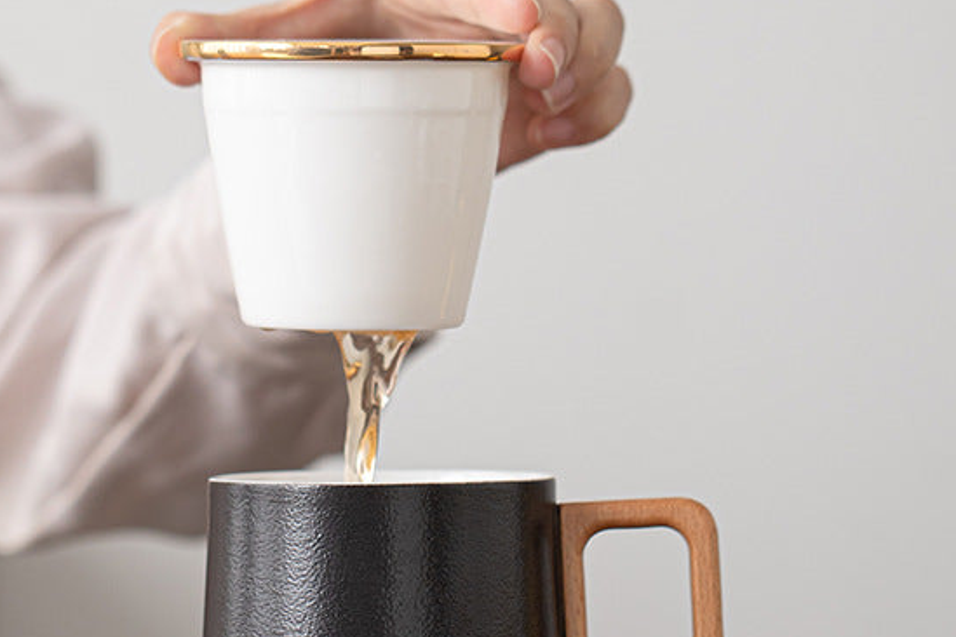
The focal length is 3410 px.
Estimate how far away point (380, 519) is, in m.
0.799
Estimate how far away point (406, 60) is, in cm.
79.5
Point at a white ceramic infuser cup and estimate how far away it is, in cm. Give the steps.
Location: (354, 174)
Opposite edges: (350, 42), (357, 328)
Size in pixels = √((357 − 350)² + (328 − 42)²) = 286 px
Real size ≈ 6.8 cm
Distance = focal length × real size / size in pixels = 3410 × 6.8 / 286 = 81.1 cm
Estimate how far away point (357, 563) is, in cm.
80.0
